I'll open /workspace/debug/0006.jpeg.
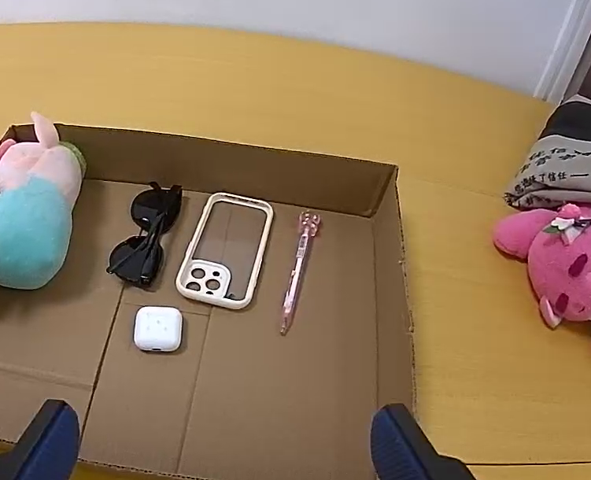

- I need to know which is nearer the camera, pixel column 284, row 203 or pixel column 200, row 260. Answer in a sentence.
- Between pixel column 284, row 203 and pixel column 200, row 260, the one that comes first in depth is pixel column 200, row 260.
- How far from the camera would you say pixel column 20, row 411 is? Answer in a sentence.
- The scene depth at pixel column 20, row 411 is 355 mm.
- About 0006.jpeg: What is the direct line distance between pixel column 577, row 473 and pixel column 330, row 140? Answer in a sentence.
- The vector from pixel column 577, row 473 to pixel column 330, row 140 has a length of 544 mm.
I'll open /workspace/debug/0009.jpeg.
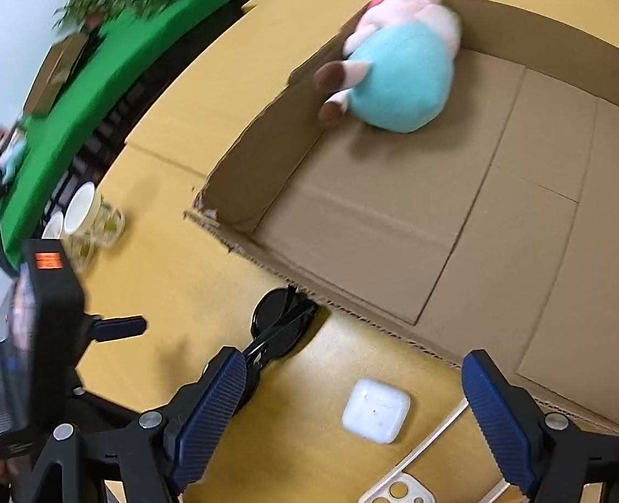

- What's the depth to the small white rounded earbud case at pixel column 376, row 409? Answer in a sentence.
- The depth of the small white rounded earbud case at pixel column 376, row 409 is 212 mm.
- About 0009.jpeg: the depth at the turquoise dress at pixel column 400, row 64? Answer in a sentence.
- The turquoise dress at pixel column 400, row 64 appears at a camera distance of 227 mm.
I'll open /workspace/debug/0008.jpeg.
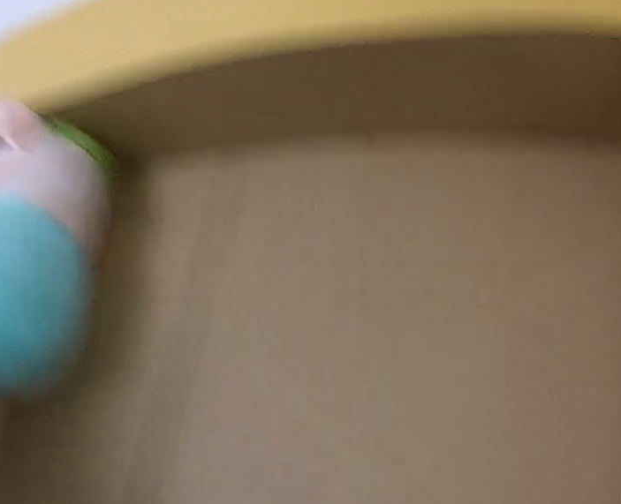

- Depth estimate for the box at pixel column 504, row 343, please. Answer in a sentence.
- Seen from the camera, the box at pixel column 504, row 343 lies at a depth of 228 mm.
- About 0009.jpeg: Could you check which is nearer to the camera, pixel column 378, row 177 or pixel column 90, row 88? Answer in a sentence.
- For pixel column 378, row 177 versus pixel column 90, row 88, closer to the camera is pixel column 378, row 177.
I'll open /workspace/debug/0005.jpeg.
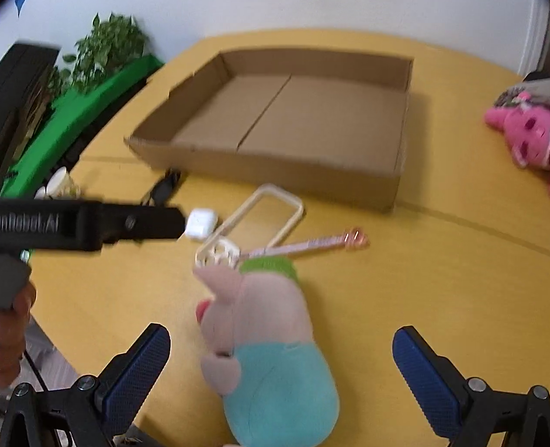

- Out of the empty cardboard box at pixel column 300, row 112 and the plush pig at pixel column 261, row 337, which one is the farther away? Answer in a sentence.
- Between the empty cardboard box at pixel column 300, row 112 and the plush pig at pixel column 261, row 337, the more distant from the lens is the empty cardboard box.
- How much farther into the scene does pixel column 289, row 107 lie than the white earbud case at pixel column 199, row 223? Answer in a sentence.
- The offset in depth of pixel column 289, row 107 relative to the white earbud case at pixel column 199, row 223 is 132 mm.
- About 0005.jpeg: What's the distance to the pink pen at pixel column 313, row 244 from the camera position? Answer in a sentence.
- Relative to the camera, the pink pen at pixel column 313, row 244 sits at a depth of 302 mm.
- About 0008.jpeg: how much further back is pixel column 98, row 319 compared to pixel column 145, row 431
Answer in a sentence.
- The camera's distance to pixel column 98, row 319 is greater than its distance to pixel column 145, row 431 by 52 mm.
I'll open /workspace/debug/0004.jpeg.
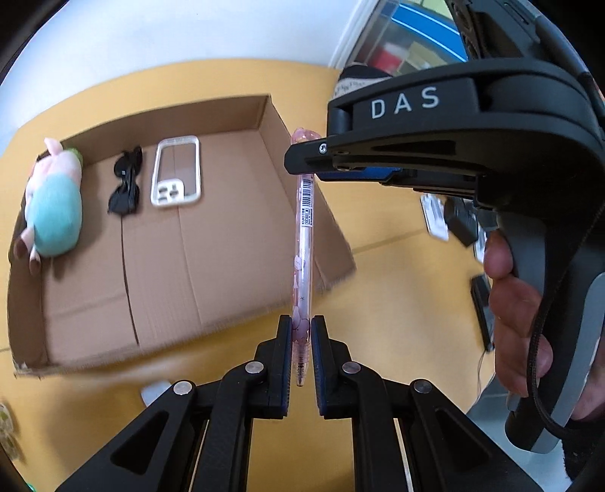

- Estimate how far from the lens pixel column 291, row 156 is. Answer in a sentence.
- Measured from the camera, pixel column 291, row 156 is 126 mm away.
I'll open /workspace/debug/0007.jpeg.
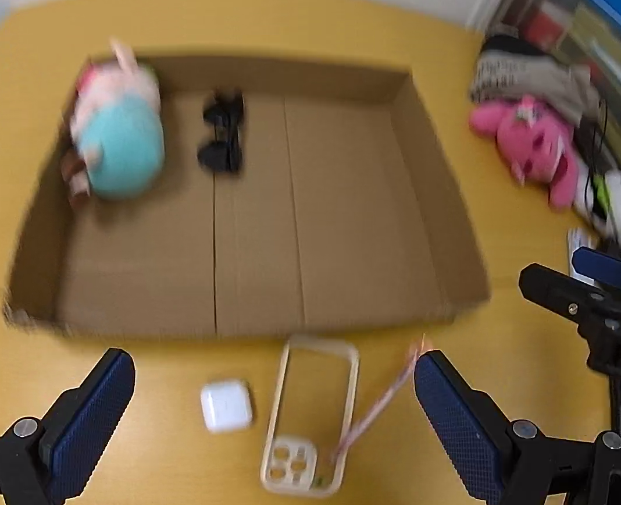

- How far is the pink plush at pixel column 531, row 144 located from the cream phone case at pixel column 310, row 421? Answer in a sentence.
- The vector from the pink plush at pixel column 531, row 144 to the cream phone case at pixel column 310, row 421 has a length of 519 mm.
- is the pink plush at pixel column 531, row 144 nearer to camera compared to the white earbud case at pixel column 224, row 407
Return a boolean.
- False
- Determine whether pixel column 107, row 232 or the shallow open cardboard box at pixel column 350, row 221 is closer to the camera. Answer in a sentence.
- Between pixel column 107, row 232 and the shallow open cardboard box at pixel column 350, row 221, the one more in the foreground is pixel column 107, row 232.
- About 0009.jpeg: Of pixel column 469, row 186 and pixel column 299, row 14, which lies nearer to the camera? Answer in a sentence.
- Measured from the camera, the closer of pixel column 469, row 186 and pixel column 299, row 14 is pixel column 469, row 186.
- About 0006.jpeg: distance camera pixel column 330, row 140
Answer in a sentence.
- The distance between the lens and pixel column 330, row 140 is 697 mm.
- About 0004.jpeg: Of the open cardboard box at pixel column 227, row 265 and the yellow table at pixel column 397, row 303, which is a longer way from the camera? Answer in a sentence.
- Comparing how far the open cardboard box at pixel column 227, row 265 and the yellow table at pixel column 397, row 303 are from the camera, the farther is the yellow table.
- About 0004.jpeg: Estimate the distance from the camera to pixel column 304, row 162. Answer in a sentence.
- From where the picture was taken, pixel column 304, row 162 is about 121 mm away.
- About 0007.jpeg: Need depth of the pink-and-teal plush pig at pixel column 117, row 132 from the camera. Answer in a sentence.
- Along the camera's viewing axis, the pink-and-teal plush pig at pixel column 117, row 132 is 289 mm out.
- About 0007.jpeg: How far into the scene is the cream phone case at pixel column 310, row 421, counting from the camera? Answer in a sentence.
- From the lens, the cream phone case at pixel column 310, row 421 is about 312 mm away.
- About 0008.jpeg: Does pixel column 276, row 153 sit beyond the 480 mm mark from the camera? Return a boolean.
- False
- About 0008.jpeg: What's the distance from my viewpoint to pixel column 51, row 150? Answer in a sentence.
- The z-distance from the camera to pixel column 51, row 150 is 330 mm.
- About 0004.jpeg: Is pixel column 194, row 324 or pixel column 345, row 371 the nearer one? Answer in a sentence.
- For pixel column 194, row 324 versus pixel column 345, row 371, closer to the camera is pixel column 345, row 371.
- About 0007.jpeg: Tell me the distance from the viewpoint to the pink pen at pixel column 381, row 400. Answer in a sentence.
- The pink pen at pixel column 381, row 400 has a depth from the camera of 331 mm.
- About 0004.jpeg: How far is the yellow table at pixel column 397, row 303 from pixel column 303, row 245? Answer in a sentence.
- A straight line from the yellow table at pixel column 397, row 303 to pixel column 303, row 245 would be 279 mm long.
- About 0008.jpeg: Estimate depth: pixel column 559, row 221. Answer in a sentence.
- Along the camera's viewing axis, pixel column 559, row 221 is 257 mm out.
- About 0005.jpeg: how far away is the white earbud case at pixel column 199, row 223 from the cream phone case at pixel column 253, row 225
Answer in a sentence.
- The distance separating the cream phone case at pixel column 253, row 225 and the white earbud case at pixel column 199, row 223 is roughly 70 mm.
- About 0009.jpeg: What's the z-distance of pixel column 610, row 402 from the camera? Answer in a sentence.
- From the lens, pixel column 610, row 402 is about 156 mm away.
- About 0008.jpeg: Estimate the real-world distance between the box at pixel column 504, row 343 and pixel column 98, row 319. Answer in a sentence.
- Measured point to point, the box at pixel column 504, row 343 and pixel column 98, row 319 are 219 mm apart.
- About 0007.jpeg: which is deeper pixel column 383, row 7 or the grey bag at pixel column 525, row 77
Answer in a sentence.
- Measured from the camera, the farther of pixel column 383, row 7 and the grey bag at pixel column 525, row 77 is pixel column 383, row 7.
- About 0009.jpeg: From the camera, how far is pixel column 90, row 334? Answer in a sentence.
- Along the camera's viewing axis, pixel column 90, row 334 is 217 mm out.
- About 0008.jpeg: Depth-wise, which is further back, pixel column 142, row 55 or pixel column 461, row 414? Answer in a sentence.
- For pixel column 142, row 55 versus pixel column 461, row 414, the deeper object is pixel column 142, row 55.
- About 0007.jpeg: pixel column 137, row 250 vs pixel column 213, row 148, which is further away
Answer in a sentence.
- Of pixel column 137, row 250 and pixel column 213, row 148, the one sitting further away is pixel column 213, row 148.
